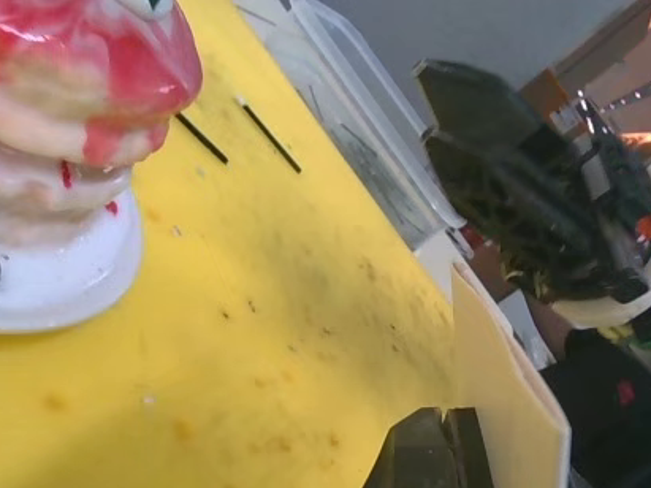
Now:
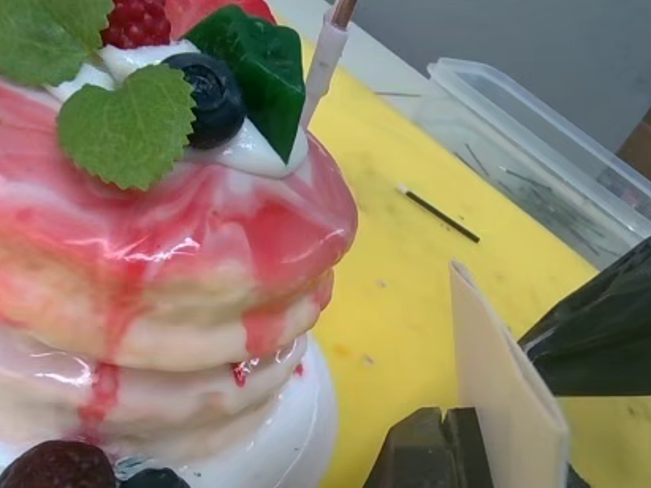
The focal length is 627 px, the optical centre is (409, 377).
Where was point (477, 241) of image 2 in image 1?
[298, 172]
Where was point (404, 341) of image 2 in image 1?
[213, 227]
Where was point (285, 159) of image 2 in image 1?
[152, 5]
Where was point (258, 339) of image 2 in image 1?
[95, 149]
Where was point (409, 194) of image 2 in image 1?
[245, 107]
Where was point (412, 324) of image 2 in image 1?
[224, 216]
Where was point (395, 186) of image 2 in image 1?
[233, 95]
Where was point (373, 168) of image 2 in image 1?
[216, 72]
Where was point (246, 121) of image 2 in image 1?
out of view
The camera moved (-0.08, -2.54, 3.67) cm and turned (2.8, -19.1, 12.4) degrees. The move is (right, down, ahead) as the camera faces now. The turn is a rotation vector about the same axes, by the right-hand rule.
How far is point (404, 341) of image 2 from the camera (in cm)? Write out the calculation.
In image 1: (213, 227)
Lens distortion: small
Without the rotation = (213, 227) rotated by (-2.8, 19.1, -12.4) degrees = (405, 287)
Disparity in y = 287 - 341 = -54 px
Pixels from centre = 287 - 377 = -90 px
Depth = (focal length · move down - pixels from centre · move ahead) / disparity = (627 · (-2.54) - (-90) · 3.67) / (-54) = (-1592.58 - (-330.3)) / (-54) = -1262.28 / (-54) = 23.4 cm
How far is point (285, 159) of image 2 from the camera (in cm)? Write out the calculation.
In image 1: (152, 5)
Lens distortion: too large to triangulate
Depth ≈ 11.6 cm
